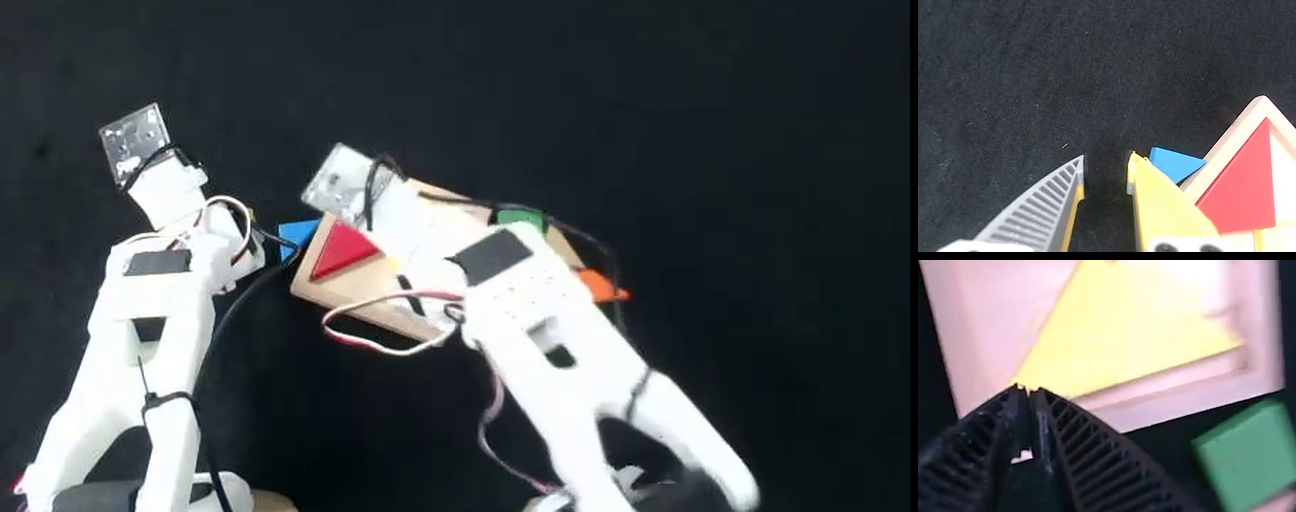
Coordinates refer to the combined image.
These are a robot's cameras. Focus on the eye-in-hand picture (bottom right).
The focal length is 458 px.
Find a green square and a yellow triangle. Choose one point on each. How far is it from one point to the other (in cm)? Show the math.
Green square: at (1251, 457), depth: about 18.4 cm
Yellow triangle: at (1125, 335), depth: about 17.8 cm
Difference in the image plane: about 7.1 cm
Depth difference = 18.4 - 17.8 = 0.6 cm
Total distance = sqrt(difference in the image plane^2 + depth difference^2) = sqrt(7.1^2 + 0.6^2) = 7.1 cm
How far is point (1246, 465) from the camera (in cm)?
18.4
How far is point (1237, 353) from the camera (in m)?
0.18
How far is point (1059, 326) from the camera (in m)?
0.17
